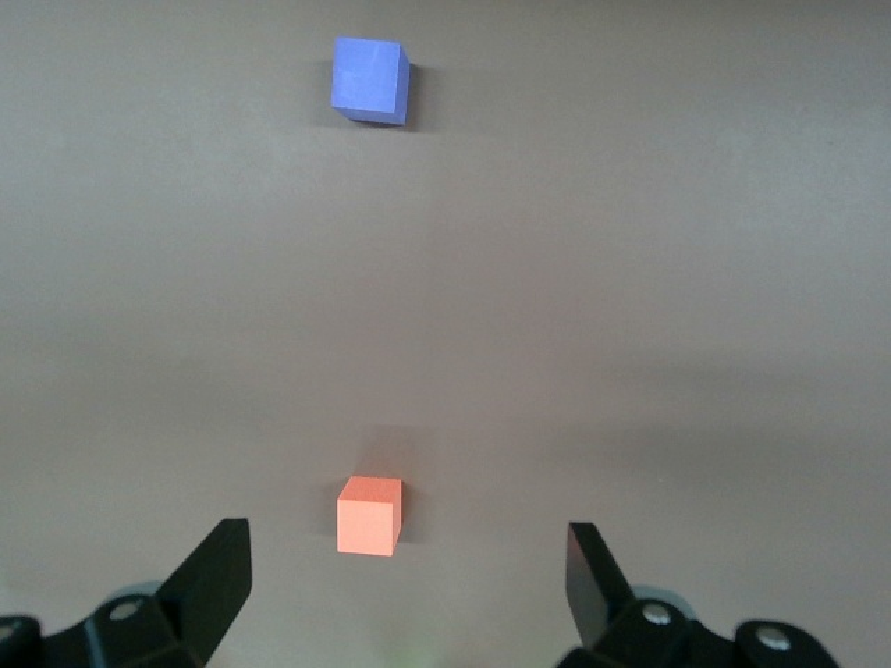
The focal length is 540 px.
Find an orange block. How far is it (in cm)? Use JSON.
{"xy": [369, 501], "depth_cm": 57.8}
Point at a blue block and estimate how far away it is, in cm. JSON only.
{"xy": [369, 82], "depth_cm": 48.4}
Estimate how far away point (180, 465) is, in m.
0.645
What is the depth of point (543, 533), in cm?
62.9
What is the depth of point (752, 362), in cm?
57.1
